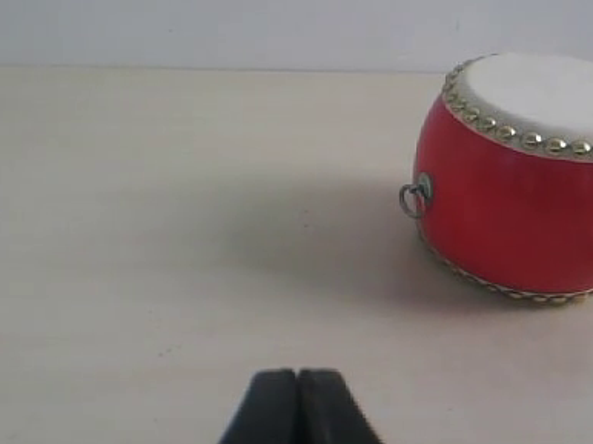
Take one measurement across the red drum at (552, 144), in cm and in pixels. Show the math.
True size ≈ 14.4 cm
Edge pixels: (500, 291), (583, 59)
Size in pixels = √((583 - 500)² + (291 - 59)²) = 246 px
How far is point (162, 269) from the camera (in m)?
0.433
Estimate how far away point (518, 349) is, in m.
0.395
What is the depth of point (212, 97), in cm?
62.9
